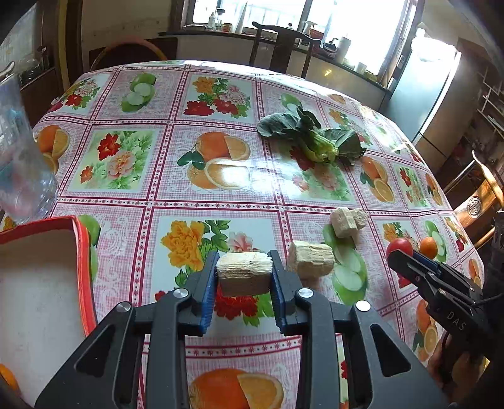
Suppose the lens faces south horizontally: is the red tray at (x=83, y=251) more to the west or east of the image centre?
East.

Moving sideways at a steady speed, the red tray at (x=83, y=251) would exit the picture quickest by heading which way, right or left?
Left.

